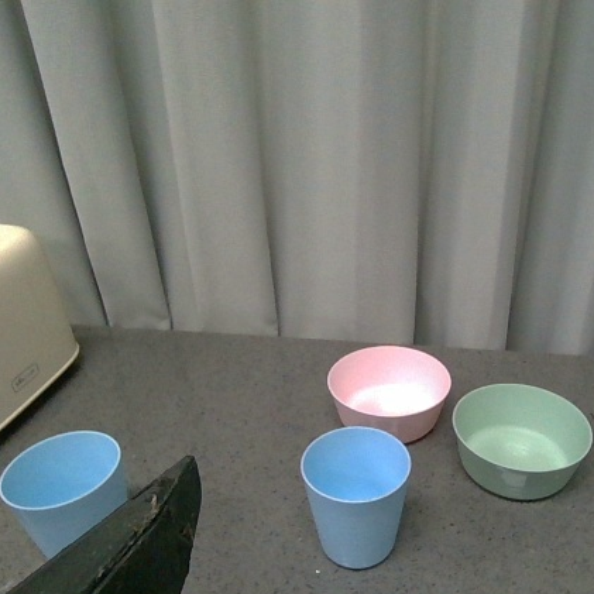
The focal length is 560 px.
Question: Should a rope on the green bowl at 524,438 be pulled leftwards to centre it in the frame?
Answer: yes

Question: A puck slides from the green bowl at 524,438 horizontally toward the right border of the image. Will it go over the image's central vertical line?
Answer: no

